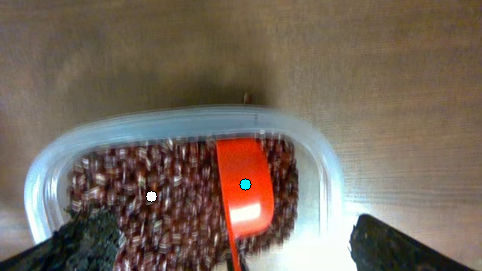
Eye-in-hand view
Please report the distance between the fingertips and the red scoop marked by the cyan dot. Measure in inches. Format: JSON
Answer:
{"answer_in": 1.5}
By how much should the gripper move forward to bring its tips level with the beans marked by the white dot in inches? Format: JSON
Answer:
{"answer_in": 1.7}
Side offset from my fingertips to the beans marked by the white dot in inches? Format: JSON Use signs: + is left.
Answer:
{"left_in": 2.0}
